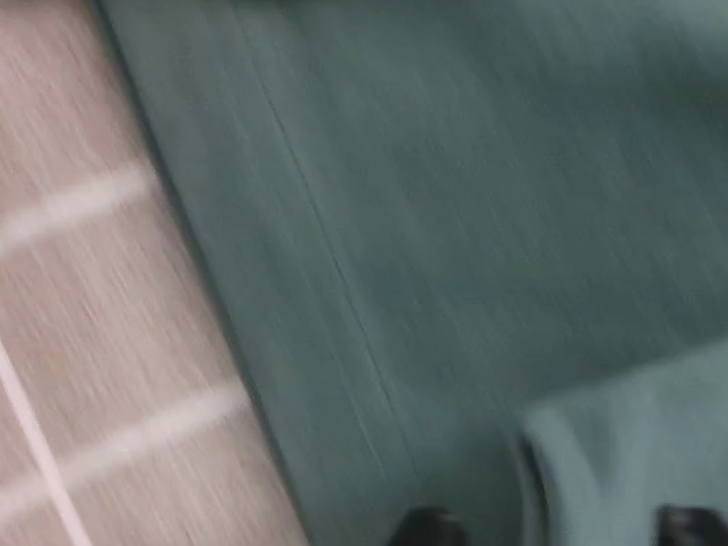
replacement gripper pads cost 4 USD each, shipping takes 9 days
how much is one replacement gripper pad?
4 USD
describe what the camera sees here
A blurry close-up of dark grey-green fabric with a stitched-looking line near its edge and a folded piece at lower right, lying on a brownish-pink surface with pale lines, with dark tips at the bottom edge.
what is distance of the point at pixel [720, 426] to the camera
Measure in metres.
0.208
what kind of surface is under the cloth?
light brownish-pink surface, maybe tile or fabric
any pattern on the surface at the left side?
pale crossing lines, like a grid
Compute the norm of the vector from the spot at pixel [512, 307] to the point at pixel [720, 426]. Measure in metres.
0.042
